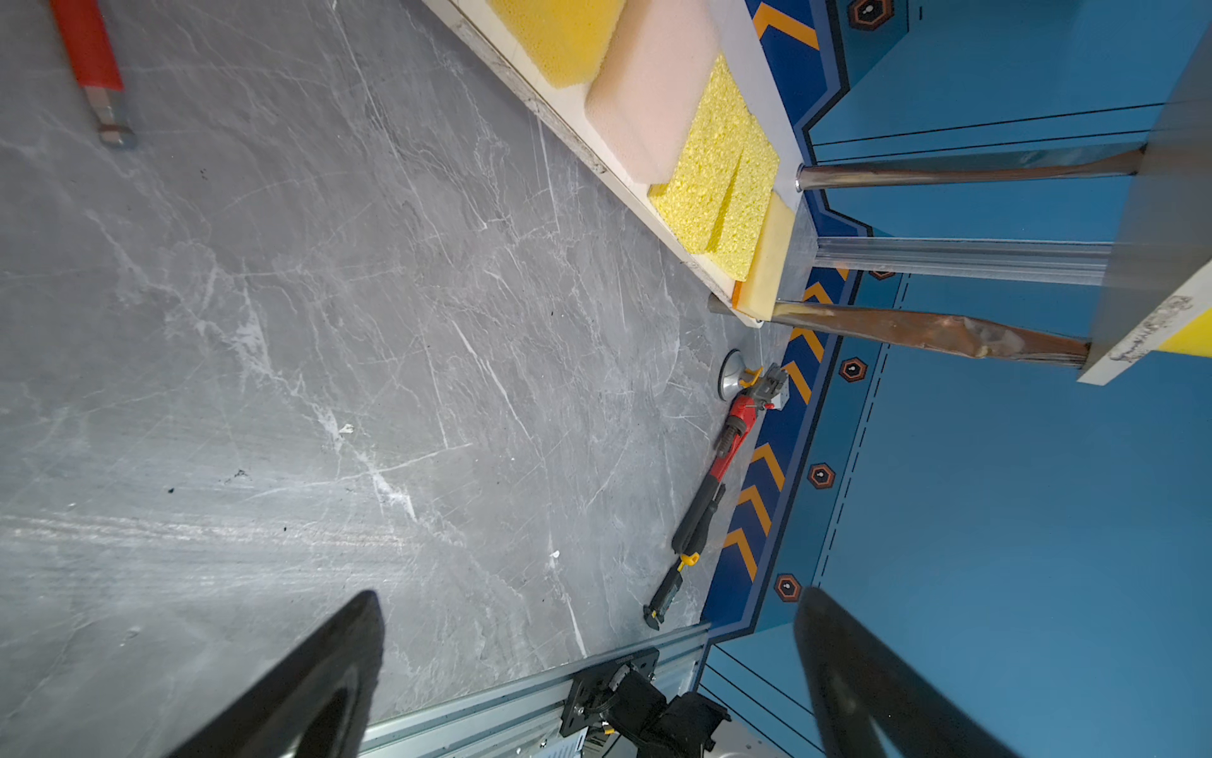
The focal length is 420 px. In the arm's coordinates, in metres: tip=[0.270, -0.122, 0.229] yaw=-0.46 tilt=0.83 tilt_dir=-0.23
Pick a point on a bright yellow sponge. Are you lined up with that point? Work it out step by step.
Bright yellow sponge: at (688, 201)
Spot straight below the gripper: (298, 387)
Offset right in the picture ≈ 0.257 m
Offset up in the picture ≈ 0.099 m
Picture right, in the arm's axes = (cos(yaw), sin(yaw)) = (cos(-0.46), sin(-0.46)) = (0.896, -0.444)
Picture up, in the arm's axes = (-sin(yaw), cos(yaw)) = (0.444, 0.896)
Move = offset right × picture right + offset up × picture up = 0.257 × (0.896, -0.444) + 0.099 × (0.444, 0.896) = (0.274, -0.025) m
Goal = tip + move = (0.270, -0.122) + (0.274, -0.025) = (0.544, -0.147) m
Length of the move = √(0.274² + (-0.025)²) = 0.275 m
Lined up (within 0.02 m)? 0.275 ≥ 0.02, so no
